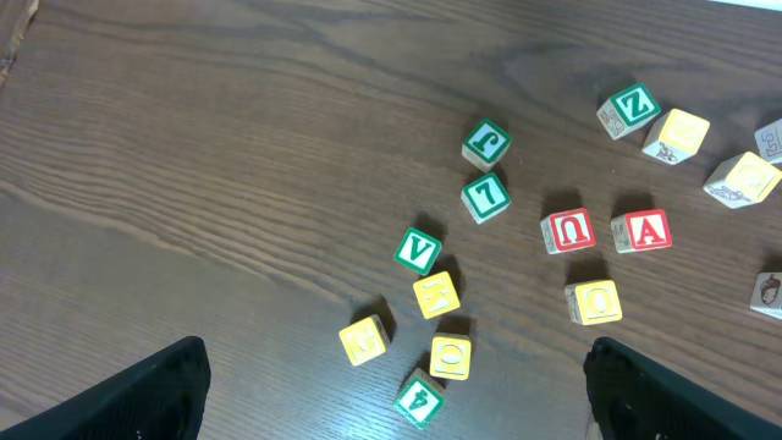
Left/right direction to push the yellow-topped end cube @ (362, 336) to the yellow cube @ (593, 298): right.
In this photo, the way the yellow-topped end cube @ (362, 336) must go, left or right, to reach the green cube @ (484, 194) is right.
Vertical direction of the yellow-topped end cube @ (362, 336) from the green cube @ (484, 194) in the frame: down
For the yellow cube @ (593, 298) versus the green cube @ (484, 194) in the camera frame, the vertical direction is down.
